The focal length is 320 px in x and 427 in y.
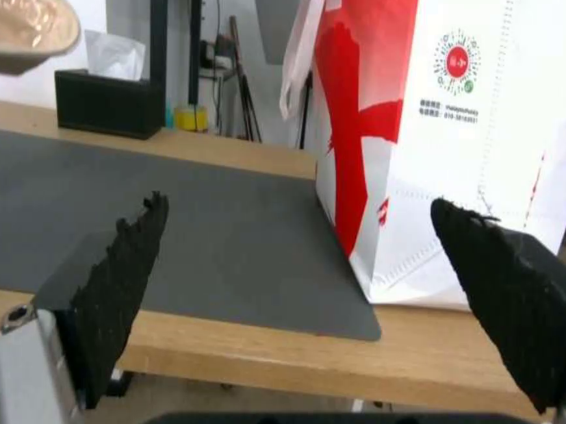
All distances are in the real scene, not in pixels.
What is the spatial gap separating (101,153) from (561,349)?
696 mm

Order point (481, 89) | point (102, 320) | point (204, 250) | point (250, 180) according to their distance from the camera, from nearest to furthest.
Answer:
point (102, 320) < point (481, 89) < point (204, 250) < point (250, 180)

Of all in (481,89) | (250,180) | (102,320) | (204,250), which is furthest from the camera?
(250,180)

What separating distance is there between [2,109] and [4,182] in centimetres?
41.0

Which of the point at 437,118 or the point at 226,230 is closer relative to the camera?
the point at 437,118

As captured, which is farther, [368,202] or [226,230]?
[226,230]

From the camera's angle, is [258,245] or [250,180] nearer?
[258,245]

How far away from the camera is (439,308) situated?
403 millimetres

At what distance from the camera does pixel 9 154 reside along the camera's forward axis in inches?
21.27

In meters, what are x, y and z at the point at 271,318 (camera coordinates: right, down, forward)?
(-0.013, 0.086, 0.340)

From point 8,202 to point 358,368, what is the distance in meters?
0.48

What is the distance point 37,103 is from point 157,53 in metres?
0.34

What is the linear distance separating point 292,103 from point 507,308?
0.33 metres

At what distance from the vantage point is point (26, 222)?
392 mm

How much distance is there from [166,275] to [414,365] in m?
0.28

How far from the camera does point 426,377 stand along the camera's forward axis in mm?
319

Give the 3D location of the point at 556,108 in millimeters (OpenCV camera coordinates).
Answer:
(275, -79, 321)

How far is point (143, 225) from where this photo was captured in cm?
11.0

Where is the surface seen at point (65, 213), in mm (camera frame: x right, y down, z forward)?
(-301, 2, 424)

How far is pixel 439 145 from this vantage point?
0.33 metres

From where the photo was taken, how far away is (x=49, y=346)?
68 millimetres

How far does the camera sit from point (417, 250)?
35.6cm

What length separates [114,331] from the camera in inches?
3.57
